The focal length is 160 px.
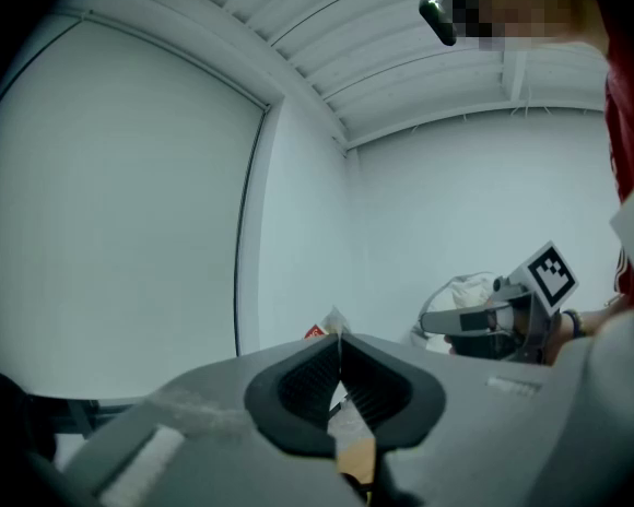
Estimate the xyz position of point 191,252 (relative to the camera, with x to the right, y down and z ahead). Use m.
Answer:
(-0.606, 0.001, 0.707)

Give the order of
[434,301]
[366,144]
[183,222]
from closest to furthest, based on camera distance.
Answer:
1. [183,222]
2. [434,301]
3. [366,144]

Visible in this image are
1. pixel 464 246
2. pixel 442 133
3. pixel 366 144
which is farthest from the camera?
pixel 366 144

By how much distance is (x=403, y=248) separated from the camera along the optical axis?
1.328 meters

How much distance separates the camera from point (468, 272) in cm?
98.9

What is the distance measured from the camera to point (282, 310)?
2.801 feet

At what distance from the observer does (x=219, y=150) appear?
829 millimetres

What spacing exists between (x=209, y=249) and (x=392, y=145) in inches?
75.68

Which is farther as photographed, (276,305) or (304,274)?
(304,274)

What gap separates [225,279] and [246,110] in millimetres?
1221

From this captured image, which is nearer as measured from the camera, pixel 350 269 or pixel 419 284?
pixel 419 284

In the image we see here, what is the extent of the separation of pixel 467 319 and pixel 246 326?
90.6 centimetres

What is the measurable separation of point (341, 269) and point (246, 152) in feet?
3.760

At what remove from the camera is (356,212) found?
1.610 metres

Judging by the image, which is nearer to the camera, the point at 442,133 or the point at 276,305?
the point at 276,305

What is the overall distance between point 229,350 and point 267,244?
1.999 feet

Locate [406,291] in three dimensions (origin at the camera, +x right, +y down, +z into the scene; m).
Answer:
(0.753, 0.329, 1.268)

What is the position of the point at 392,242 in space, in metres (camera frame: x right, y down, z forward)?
(0.685, -0.102, 1.390)

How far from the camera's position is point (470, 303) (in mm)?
716

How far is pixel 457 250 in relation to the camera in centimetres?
105.9

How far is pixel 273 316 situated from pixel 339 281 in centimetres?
65.8

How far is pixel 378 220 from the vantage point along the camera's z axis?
1495mm

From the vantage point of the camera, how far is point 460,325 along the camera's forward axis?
12.9 cm
